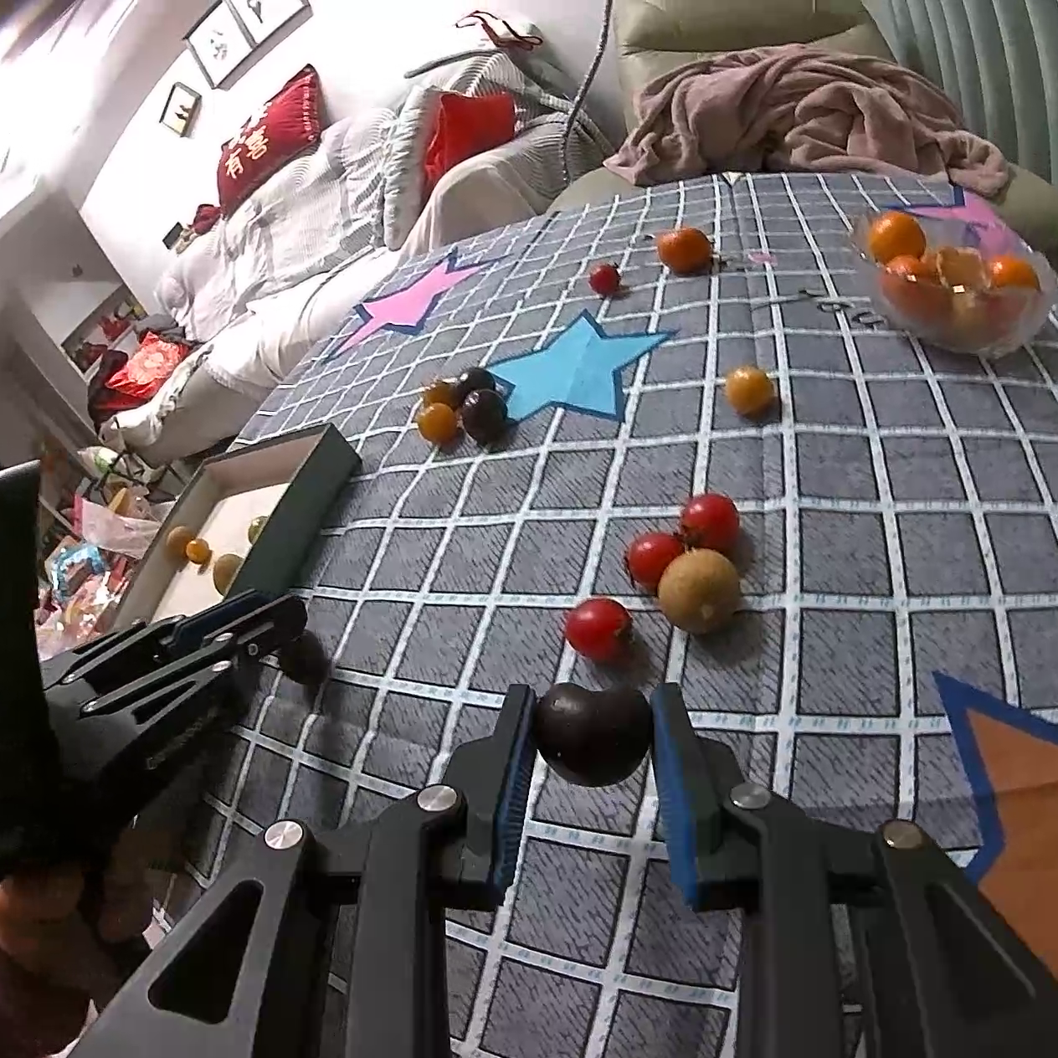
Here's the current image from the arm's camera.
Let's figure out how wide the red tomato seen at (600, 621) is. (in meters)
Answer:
About 0.022 meters across.
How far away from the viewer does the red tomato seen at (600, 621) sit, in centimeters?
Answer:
16.6 centimeters, roughly.
